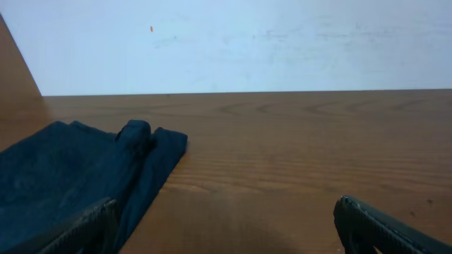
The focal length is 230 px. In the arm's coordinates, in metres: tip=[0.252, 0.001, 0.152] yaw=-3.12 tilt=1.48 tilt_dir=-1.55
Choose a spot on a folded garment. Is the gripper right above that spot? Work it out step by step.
Folded garment: at (131, 180)
Where the gripper would land: below the image
Offset right in the image ≈ -0.123 m
Offset up in the image ≈ 0.148 m
Image right, in the arm's axes = (cos(yaw), sin(yaw)) = (cos(-3.12), sin(-3.12)) = (-1.000, -0.022)
Image up, in the arm's axes = (-sin(yaw), cos(yaw)) = (0.022, -1.000)
Move = offset right * image right + offset up * image up = -0.123 * (-1.000, -0.022) + 0.148 * (0.022, -1.000) = (0.126, -0.145) m
Target = tip + move = (0.252, 0.001) + (0.126, -0.145) = (0.378, -0.144) m
Distance to move = sqrt(0.126^2 + (-0.145)^2) = 0.192 m
Lined up (within 0.02 m)? 0.192 >= 0.02, so no
